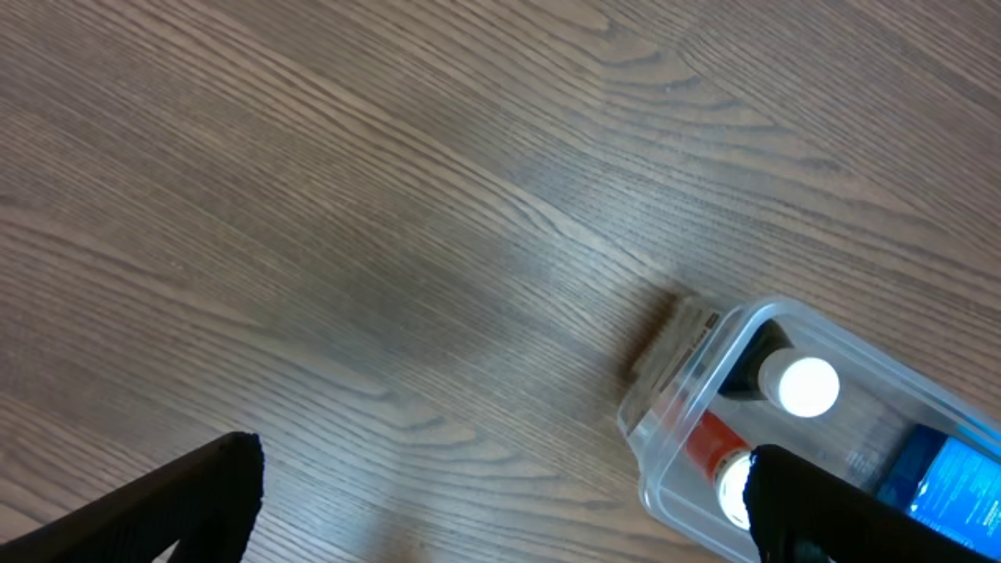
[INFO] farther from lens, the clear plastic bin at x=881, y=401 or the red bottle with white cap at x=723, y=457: the clear plastic bin
